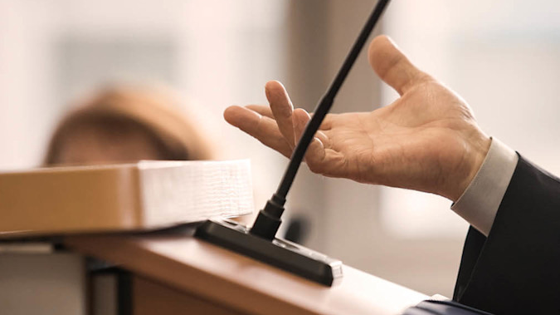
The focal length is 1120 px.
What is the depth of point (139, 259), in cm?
61.1
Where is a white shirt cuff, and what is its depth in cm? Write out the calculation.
Pixel: (487, 188)
Edges: (470, 224), (507, 145)
Apparent size = √((507 - 470)² + (224 - 145)²) = 87 px
Actual size ≈ 7.2 cm
Depth = focal length · actual size / apparent size = 1120 · 7.2 / 87 = 92.7 cm
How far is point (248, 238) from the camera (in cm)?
67.4
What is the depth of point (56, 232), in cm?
60.3
